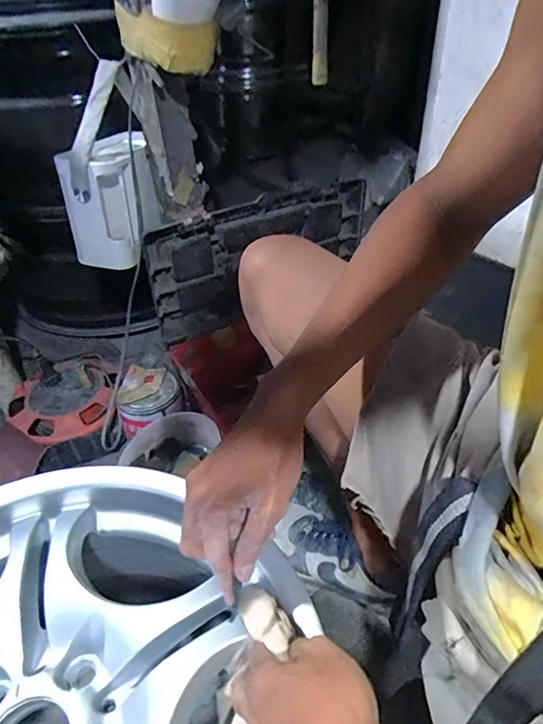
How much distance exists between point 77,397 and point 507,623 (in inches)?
27.59

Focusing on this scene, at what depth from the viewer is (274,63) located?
1511 mm

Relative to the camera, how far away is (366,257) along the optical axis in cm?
39.1

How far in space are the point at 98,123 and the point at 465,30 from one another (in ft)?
1.573

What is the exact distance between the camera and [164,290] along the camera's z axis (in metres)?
0.756

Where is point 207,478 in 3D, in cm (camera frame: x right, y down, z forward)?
(-4.7, 8.5, 34.3)

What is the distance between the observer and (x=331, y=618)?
594mm

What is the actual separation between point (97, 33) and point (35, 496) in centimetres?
68.1

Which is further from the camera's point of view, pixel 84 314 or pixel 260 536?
pixel 84 314

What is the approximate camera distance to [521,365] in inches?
10.39

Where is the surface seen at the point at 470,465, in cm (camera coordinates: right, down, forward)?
(14.6, 7.6, 34.5)

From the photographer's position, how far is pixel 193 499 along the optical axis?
34.9 cm

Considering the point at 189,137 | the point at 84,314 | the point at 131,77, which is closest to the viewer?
the point at 131,77

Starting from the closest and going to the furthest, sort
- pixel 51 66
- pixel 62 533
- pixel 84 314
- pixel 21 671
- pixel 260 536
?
pixel 260 536, pixel 21 671, pixel 62 533, pixel 51 66, pixel 84 314

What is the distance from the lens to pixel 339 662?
275 millimetres

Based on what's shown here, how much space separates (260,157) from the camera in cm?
170.2

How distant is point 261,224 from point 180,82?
239 mm

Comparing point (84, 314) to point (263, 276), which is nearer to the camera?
point (263, 276)

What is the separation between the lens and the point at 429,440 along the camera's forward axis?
41.4 centimetres

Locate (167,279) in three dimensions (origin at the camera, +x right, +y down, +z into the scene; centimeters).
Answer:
(-16.6, -13.1, 74.7)

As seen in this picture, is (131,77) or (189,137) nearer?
(131,77)

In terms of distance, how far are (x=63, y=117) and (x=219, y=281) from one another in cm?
39.6

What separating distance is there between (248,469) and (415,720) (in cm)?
33.2
